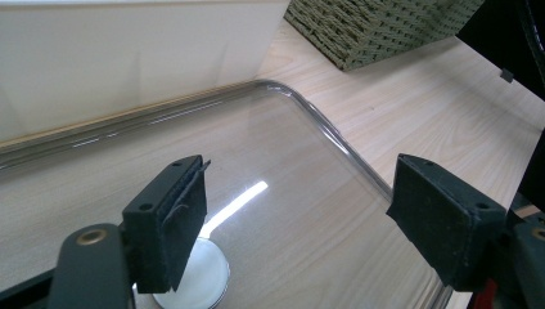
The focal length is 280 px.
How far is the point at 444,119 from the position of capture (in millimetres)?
316

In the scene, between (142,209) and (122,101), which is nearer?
(142,209)

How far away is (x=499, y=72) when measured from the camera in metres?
0.480

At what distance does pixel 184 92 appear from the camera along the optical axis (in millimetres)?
194

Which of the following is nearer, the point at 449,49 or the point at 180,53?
the point at 180,53

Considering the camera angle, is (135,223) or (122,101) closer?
(135,223)

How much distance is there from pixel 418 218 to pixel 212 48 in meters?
0.151

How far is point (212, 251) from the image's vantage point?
0.140 metres

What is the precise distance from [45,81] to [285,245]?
14.6 centimetres

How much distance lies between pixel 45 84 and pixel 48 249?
75 millimetres

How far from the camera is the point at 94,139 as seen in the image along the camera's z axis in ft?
0.524

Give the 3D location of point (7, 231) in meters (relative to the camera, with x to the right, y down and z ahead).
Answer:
(-0.117, 0.033, 0.122)

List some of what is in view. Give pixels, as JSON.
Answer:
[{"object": "clear lid", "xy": [283, 169]}]

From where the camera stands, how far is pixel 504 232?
6.5 cm

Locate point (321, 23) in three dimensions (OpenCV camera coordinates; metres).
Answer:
(0.052, -0.140, 0.297)

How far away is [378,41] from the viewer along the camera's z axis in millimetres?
302

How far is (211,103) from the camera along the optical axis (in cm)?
20.8

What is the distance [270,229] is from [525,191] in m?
1.586
